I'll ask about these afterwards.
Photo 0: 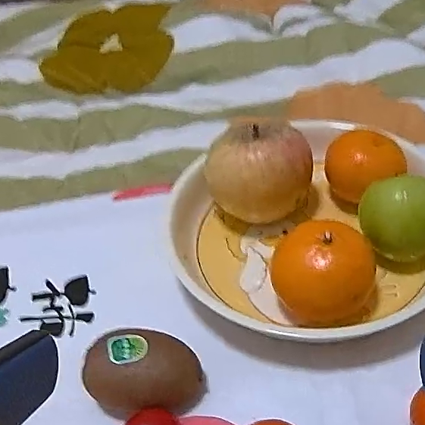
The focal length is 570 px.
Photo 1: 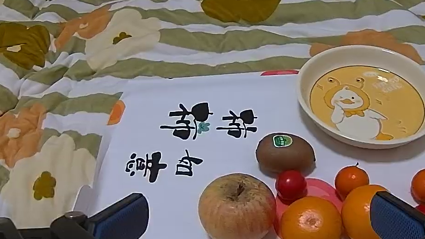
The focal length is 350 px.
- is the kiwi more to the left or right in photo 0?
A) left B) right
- A) left
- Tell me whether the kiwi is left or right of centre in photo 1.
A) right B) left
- A) right
